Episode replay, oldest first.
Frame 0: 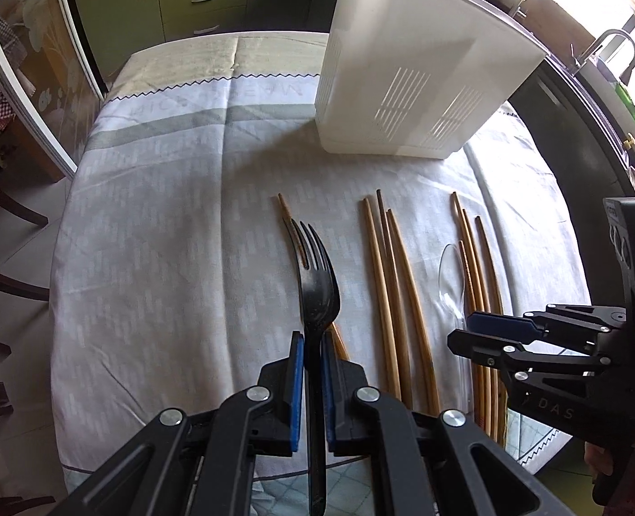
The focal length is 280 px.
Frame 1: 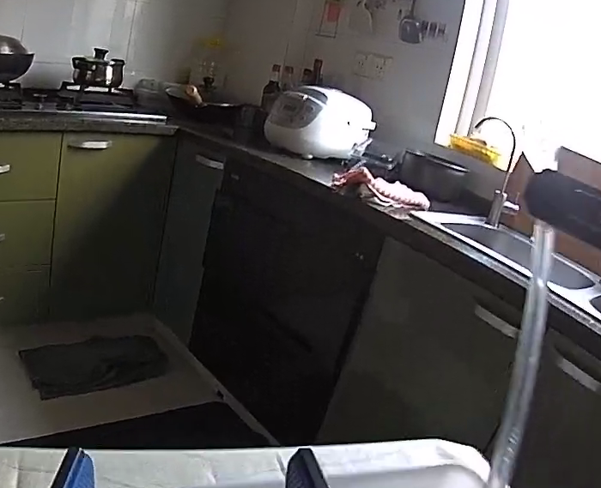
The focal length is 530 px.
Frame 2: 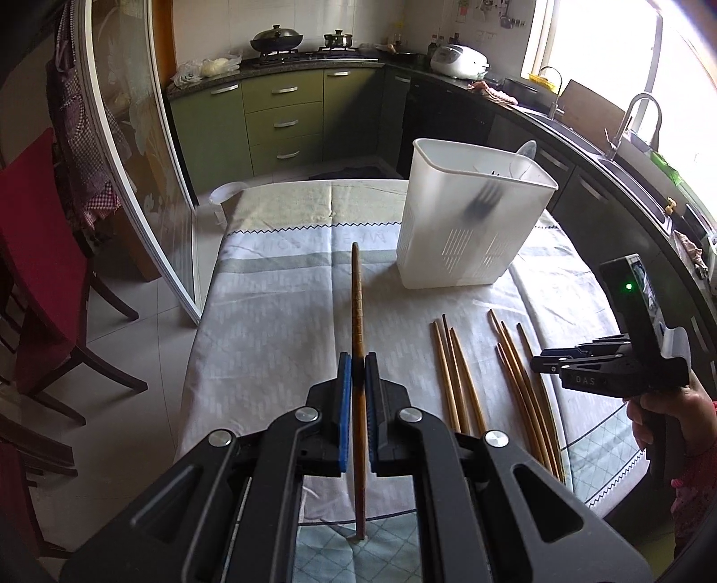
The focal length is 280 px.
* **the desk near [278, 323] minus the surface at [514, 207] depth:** 6.2 cm
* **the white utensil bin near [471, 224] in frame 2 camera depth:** 23.1 cm
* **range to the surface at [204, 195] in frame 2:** 148.3 cm
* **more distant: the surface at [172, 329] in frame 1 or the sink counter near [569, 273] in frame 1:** the surface at [172, 329] in frame 1
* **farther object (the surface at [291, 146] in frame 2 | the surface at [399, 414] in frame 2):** the surface at [291, 146] in frame 2
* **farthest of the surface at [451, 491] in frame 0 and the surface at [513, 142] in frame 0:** the surface at [513, 142] in frame 0
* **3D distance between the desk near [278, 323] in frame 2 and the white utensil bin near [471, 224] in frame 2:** 21.2 cm
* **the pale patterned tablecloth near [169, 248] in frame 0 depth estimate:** 16.8 cm
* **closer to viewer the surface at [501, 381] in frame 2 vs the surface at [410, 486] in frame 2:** the surface at [410, 486] in frame 2
